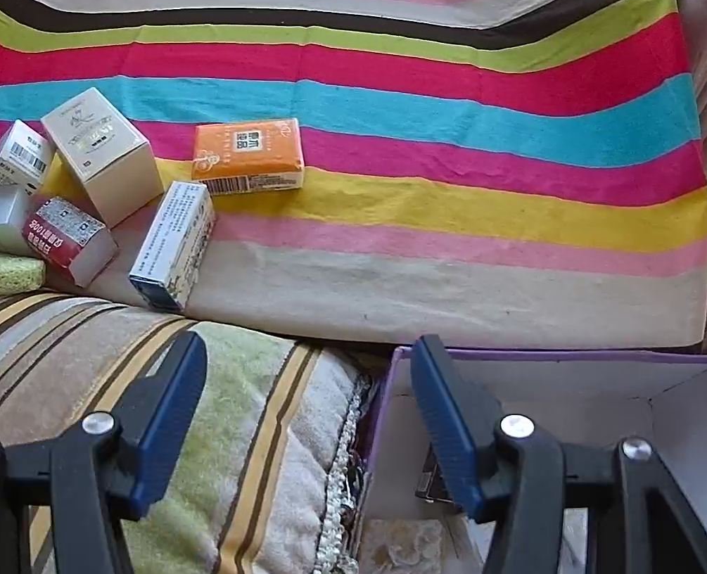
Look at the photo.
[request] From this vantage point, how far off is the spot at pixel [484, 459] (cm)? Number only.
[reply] 7.7
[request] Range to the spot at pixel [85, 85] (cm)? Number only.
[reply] 33.1
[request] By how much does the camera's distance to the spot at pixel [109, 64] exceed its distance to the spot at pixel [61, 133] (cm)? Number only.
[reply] 11.5
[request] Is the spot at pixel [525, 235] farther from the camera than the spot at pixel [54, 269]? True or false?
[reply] True
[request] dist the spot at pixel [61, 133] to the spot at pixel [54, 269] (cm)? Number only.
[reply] 9.7
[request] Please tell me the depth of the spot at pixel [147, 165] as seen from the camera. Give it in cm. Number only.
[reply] 25.0
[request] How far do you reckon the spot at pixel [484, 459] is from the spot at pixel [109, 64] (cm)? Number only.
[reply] 46.5
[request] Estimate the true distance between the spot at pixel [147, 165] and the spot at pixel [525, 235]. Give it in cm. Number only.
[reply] 26.5
